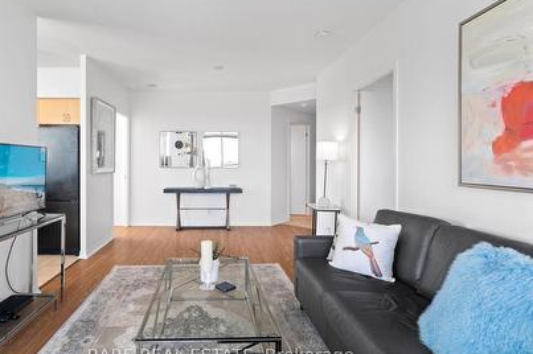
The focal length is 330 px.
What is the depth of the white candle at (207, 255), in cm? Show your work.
Endpoints: (207, 240), (206, 269)
Physical span ≈ 20.5 cm
Span in pixels = √((207 − 206)² + (269 − 240)²) = 29 px
Depth = focal length × physical span / span in pixels = 330 × 20.5 / 29 = 233.3 cm
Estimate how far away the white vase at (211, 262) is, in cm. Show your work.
Endpoints: (209, 240), (209, 290)
Physical span ≈ 34.8 cm
Span in pixels = 290 − 240 = 50 px
Depth = focal length × physical span / span in pixels = 330 × 34.8 / 50 = 229.7 cm
